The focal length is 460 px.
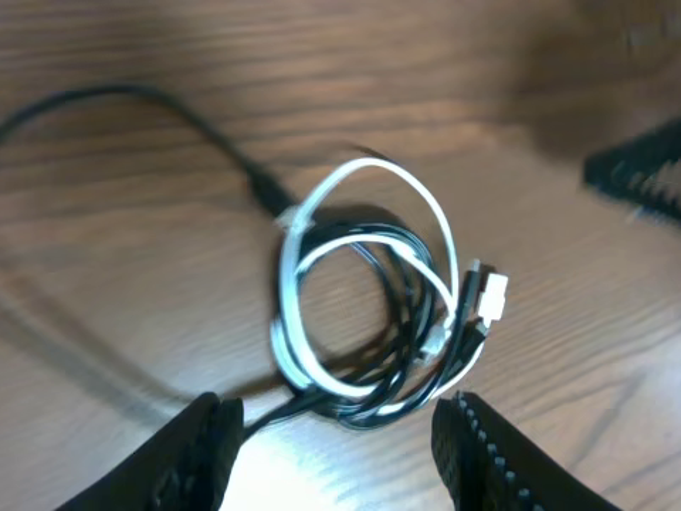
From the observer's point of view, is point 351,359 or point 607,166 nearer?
point 607,166

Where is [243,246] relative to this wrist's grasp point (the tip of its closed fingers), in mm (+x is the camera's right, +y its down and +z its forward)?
(-48, -38, 135)

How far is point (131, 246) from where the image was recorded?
0.701 ft

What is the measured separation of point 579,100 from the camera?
0.307 meters

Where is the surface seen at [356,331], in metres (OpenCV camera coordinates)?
(0.009, 0.041, 0.247)

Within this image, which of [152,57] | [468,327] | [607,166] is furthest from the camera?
[468,327]

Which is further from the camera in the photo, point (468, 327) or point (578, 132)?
point (578, 132)

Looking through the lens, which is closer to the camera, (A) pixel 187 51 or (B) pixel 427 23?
(A) pixel 187 51

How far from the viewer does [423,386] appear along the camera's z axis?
256 mm

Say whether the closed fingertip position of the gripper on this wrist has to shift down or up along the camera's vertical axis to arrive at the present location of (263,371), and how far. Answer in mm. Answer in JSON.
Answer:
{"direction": "down", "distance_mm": 24}

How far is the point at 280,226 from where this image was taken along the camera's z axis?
0.777ft

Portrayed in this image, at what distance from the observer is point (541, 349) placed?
285 millimetres

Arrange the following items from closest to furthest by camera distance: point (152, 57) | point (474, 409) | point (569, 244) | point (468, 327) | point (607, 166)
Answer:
point (474, 409), point (607, 166), point (152, 57), point (468, 327), point (569, 244)

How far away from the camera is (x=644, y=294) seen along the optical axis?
316 millimetres

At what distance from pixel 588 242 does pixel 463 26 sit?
0.524 feet

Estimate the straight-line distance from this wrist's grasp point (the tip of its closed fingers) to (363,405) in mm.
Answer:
150

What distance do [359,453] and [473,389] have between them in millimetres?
76

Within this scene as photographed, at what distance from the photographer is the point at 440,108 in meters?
0.271

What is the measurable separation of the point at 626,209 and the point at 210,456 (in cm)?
32.6

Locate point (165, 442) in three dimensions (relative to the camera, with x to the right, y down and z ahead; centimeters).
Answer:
(-2.7, 2.9, 7.1)

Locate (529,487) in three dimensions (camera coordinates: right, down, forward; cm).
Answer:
(2.5, 3.1, 6.0)

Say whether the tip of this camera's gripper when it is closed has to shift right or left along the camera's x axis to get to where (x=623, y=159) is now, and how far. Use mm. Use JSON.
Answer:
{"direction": "right", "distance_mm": 122}

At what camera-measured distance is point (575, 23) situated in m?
0.309

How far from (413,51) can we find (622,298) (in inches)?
8.40

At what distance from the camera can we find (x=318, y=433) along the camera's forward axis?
0.238 m

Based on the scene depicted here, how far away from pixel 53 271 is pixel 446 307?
0.199 metres

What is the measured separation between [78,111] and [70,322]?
9.6 centimetres
